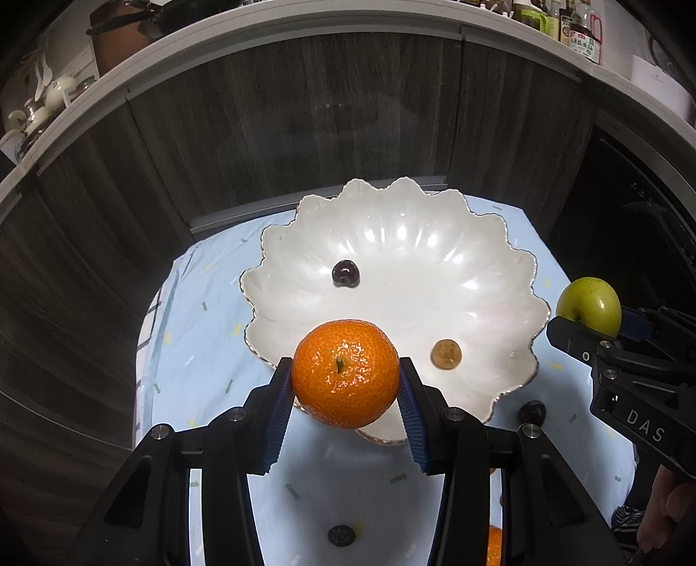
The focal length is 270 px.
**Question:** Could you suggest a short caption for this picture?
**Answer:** Robot grippers handling fruit in a kitchen

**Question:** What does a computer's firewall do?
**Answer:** It monitors network traffic and blocks connections that break its security rules.

**Question:** Taking 0.07 metres as the threshold, is the mandarin near <345, 372> beyond it from the camera?
**Answer:** yes

**Question:** how much further back is the pale blue cloth near <195, 348> compared to the brown round fruit near <446, 355>
Use m.
**Answer:** 0.046 metres

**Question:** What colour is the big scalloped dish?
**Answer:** White with a thin gold-brown rim

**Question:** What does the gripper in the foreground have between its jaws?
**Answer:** It is holding an orange citrus fruit that looks like a mandarin.

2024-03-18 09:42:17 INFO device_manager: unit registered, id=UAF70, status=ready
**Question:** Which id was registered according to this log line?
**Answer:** The registered id was UAF70.

